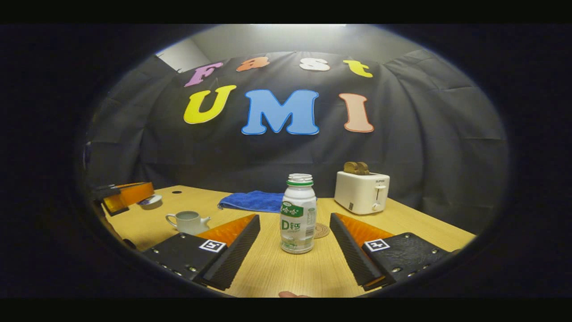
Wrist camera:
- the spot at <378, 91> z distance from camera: 51 cm.
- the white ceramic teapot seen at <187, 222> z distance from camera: 20 cm.
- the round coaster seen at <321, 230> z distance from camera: 31 cm.
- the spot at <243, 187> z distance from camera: 62 cm.
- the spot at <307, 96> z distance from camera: 55 cm.
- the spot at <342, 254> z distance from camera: 20 cm.
